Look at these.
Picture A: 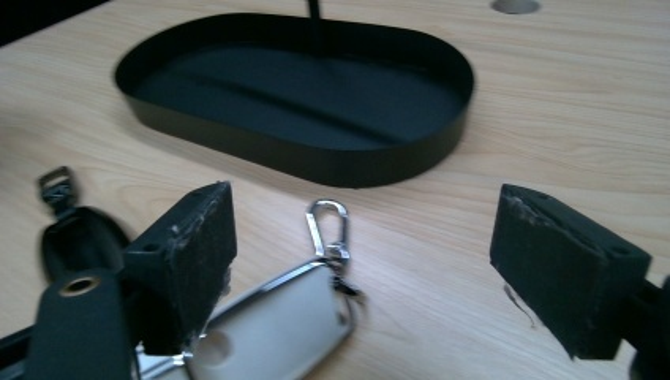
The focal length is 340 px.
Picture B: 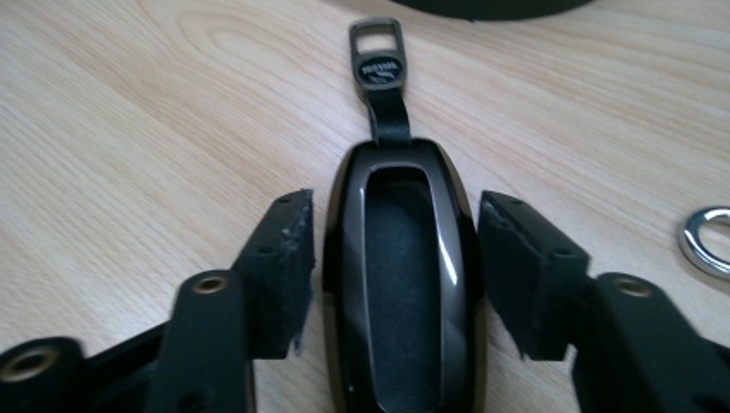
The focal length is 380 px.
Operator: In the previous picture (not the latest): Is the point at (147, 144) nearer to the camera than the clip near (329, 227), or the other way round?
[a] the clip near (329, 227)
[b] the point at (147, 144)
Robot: a
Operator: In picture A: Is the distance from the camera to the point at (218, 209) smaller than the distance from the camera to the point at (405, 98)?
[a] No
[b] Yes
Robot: b
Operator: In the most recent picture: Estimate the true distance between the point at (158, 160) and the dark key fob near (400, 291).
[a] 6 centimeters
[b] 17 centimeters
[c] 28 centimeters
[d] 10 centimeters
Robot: d
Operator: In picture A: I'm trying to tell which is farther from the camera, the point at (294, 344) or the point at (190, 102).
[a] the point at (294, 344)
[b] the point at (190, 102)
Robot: b
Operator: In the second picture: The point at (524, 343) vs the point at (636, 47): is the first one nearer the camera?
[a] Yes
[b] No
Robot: a
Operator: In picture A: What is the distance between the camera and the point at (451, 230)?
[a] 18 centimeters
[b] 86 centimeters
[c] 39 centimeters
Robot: a
